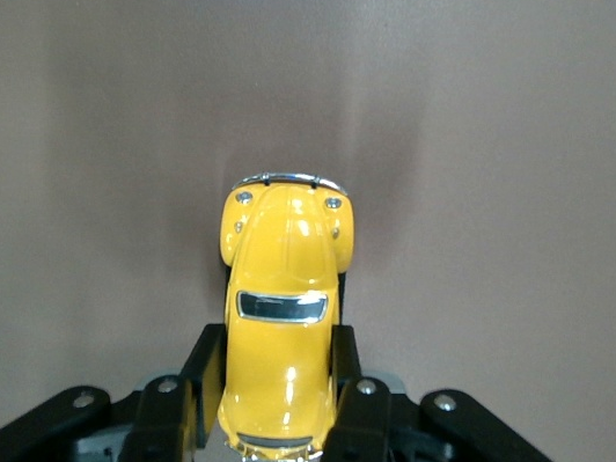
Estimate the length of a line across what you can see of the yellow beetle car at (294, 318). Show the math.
Actual size ≈ 3.9 cm
Edges: (225, 317), (339, 319)
Size in the image = √((339 - 225)² + (319 - 317)²) = 114 px
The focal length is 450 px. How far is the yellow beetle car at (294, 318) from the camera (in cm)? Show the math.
Distance = focal length × actual size / size in the image = 450 × 3.9 / 114 = 15.4 cm
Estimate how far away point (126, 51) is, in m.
0.16
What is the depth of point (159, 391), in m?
0.12
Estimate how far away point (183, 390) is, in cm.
11.5
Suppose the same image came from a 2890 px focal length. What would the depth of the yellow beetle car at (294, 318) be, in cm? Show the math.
Distance = focal length × actual size / size in the image = 2890 × 3.9 / 114 = 98.9 cm
